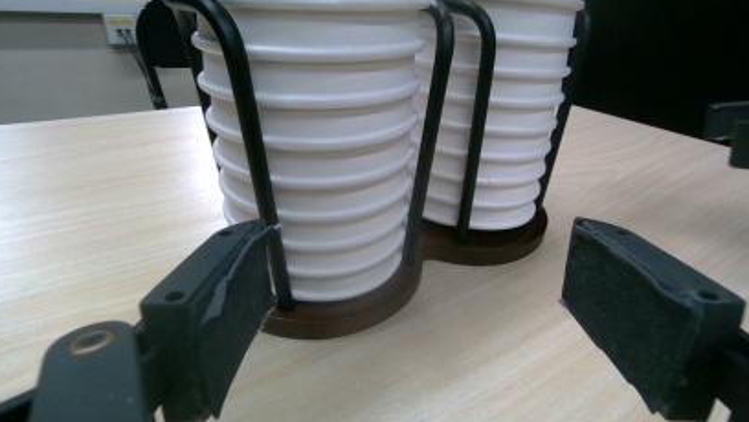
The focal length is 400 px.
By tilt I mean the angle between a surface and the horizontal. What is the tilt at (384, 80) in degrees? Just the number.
87
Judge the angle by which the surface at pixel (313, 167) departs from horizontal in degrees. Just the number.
86
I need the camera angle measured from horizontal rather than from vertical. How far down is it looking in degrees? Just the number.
30
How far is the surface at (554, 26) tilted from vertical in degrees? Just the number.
4
